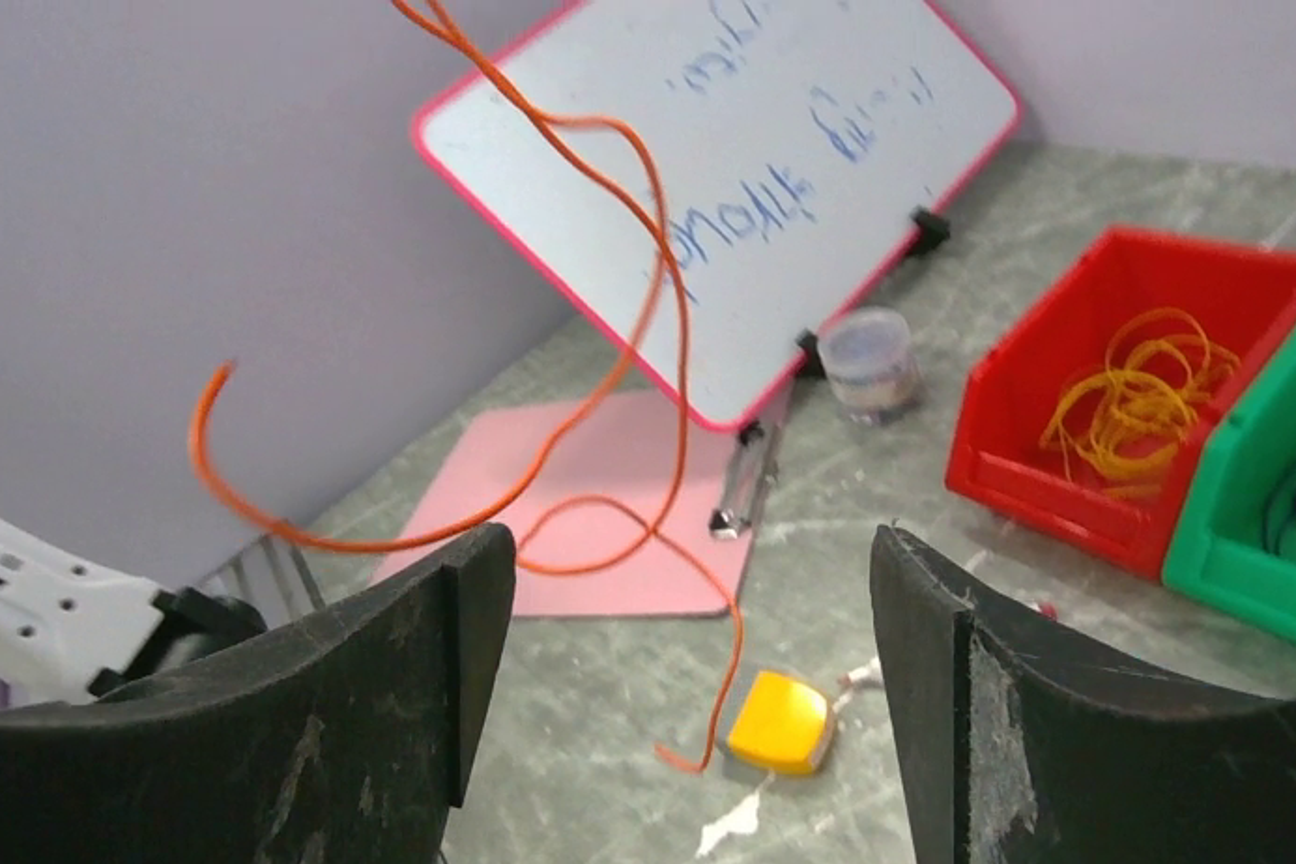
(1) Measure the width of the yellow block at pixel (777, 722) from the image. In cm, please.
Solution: Approx. 4.6 centimeters.
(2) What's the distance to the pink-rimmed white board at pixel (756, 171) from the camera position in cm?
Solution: Approx. 60.2 centimeters.
